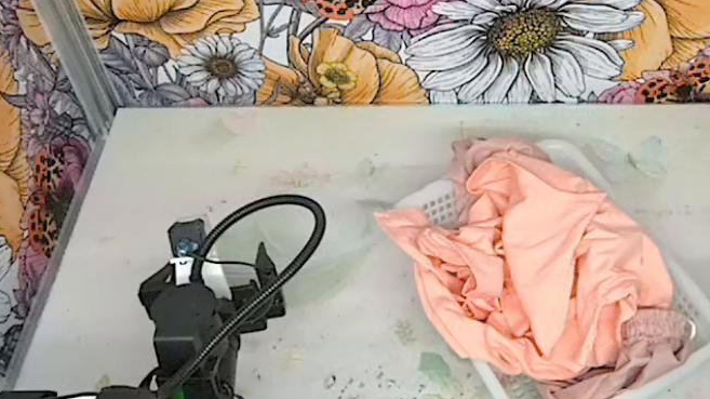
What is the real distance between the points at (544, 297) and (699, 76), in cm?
53.6
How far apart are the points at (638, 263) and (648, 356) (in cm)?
12.3
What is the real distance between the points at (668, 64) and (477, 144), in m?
0.391
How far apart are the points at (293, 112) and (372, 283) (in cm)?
32.8
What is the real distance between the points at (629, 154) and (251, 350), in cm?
58.7
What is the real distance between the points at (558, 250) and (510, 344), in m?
0.115
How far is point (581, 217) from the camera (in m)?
0.915
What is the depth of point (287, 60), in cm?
121.5
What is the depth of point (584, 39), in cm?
118.2
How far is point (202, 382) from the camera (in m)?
0.734
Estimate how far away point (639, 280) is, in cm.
88.7
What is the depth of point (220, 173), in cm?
117.4
